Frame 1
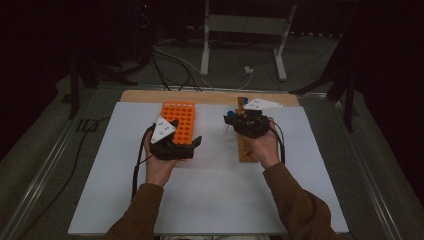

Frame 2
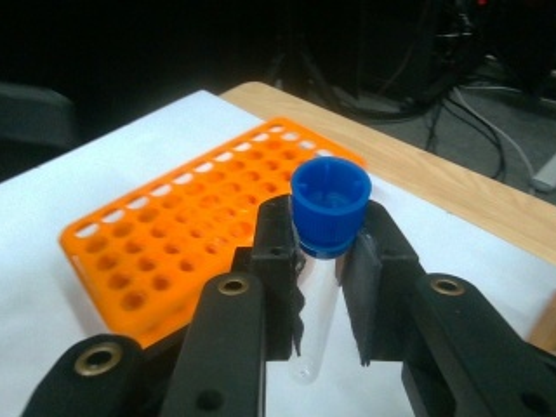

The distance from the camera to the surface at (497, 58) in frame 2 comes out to one hundred sixty-eight centimetres.
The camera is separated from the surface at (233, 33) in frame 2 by one hundred forty-two centimetres.
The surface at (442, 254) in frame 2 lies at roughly thirty-two centimetres from the camera.
